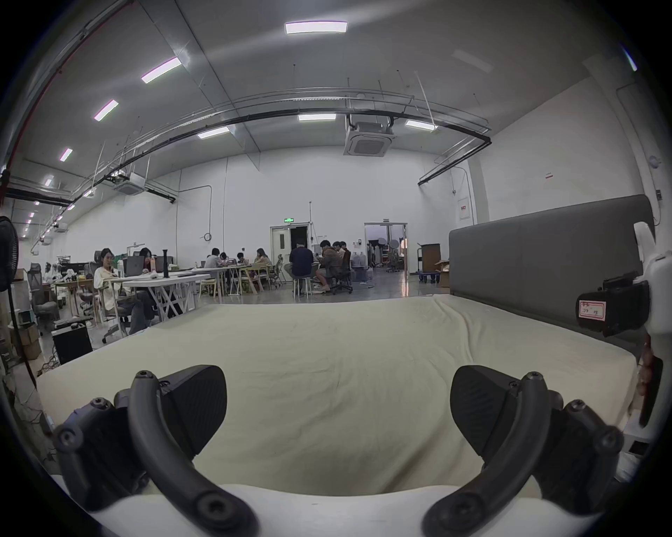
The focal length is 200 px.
pixel column 299, row 170 to pixel column 356, row 306 depth separation: 18.7 ft
pixel column 222, row 191 → pixel column 356, row 306 length: 26.2 ft
front-most of pixel column 447, row 303, pixel column 505, row 199: pixel column 447, row 303
